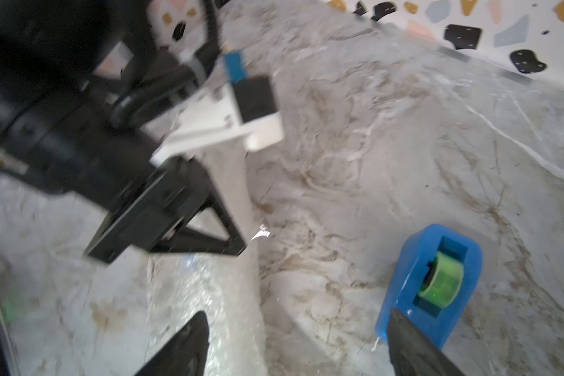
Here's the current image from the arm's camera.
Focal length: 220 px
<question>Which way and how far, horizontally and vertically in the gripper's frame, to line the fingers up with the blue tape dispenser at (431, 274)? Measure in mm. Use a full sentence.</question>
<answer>To line the gripper up with the blue tape dispenser at (431, 274) in its own frame, it should move 120 mm right and 61 mm down.</answer>
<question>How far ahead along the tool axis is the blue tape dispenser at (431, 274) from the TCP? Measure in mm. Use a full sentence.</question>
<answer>Along where the gripper points, the separation between its tips and the blue tape dispenser at (431, 274) is 89 mm.</answer>
